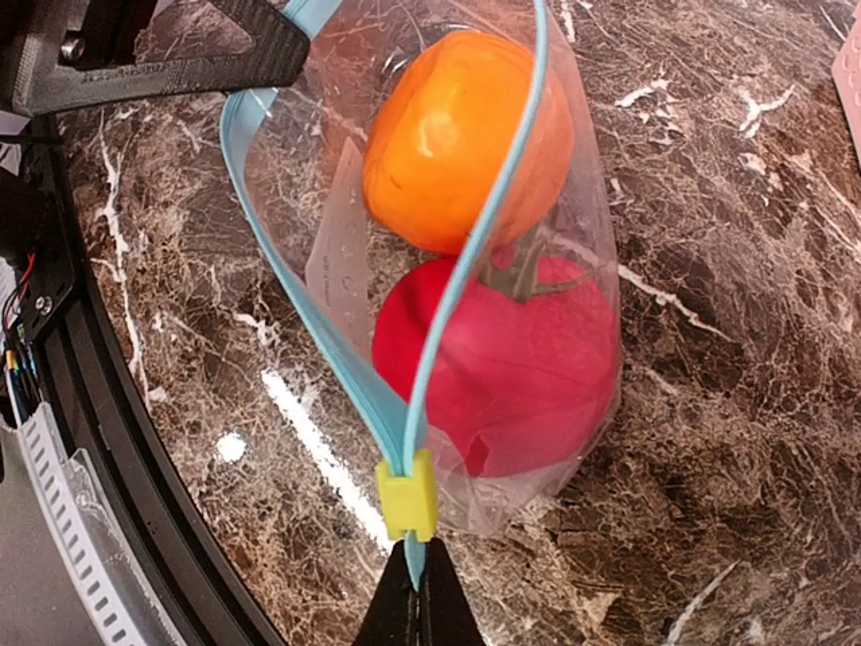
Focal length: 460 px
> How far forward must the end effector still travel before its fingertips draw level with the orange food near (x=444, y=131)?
That'd be 60 millimetres.
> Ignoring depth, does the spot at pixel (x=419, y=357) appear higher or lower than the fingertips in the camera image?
In the camera image, the spot at pixel (x=419, y=357) appears higher than the fingertips.
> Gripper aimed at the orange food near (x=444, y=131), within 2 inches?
no
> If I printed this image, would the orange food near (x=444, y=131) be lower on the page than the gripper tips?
No.
